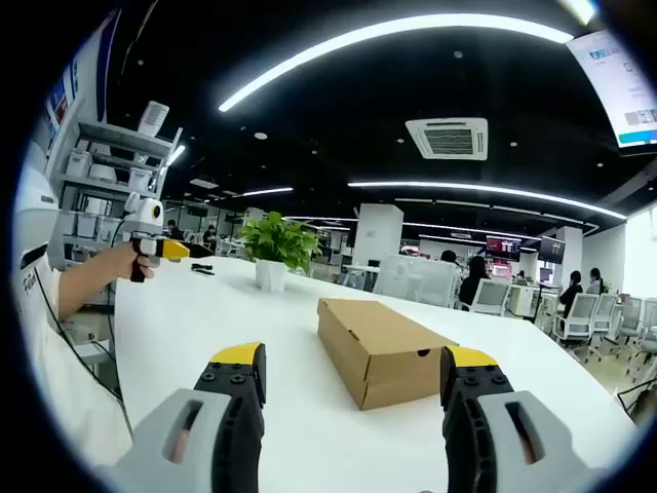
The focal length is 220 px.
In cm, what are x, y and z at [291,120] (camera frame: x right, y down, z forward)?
(-77.0, -184.0, 260.4)

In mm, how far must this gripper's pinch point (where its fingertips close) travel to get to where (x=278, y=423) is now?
181

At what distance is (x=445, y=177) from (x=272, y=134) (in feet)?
10.067

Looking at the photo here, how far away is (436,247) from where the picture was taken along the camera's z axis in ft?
16.542

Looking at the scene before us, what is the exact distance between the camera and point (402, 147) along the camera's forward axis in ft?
9.559

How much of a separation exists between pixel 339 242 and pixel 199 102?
4307 millimetres

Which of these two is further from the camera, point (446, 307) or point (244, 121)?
point (244, 121)

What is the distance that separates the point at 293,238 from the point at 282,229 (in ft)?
0.189

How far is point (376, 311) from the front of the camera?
1.452ft

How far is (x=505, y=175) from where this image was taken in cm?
273.4

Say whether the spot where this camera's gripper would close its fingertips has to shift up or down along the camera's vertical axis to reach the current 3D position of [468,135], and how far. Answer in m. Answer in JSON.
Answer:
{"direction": "up", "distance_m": 1.392}

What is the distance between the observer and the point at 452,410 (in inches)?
2.36

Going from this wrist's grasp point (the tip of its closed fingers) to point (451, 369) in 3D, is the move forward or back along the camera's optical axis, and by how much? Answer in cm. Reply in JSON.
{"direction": "back", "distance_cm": 4.6}

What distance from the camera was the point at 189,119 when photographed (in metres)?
2.276

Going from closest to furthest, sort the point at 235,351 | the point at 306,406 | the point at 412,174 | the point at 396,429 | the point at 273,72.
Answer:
the point at 235,351, the point at 396,429, the point at 306,406, the point at 273,72, the point at 412,174

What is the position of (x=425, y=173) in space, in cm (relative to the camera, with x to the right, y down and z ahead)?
(143.8, -138.0, 351.2)

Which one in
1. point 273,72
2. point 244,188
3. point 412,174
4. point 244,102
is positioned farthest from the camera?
point 244,188

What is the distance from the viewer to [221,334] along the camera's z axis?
1.253ft

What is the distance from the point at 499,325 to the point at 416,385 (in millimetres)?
715

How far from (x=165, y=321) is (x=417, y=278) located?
119.7 centimetres

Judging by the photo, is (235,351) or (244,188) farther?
(244,188)

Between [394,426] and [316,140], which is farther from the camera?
[316,140]

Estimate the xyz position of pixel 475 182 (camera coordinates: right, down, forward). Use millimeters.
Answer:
(2400, -1247, 3309)

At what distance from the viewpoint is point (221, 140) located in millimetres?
3039

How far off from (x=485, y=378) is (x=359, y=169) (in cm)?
415.5

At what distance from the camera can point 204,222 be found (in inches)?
189.47

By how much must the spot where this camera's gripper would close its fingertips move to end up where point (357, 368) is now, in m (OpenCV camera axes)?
(0.005, 0.102, 0.130)
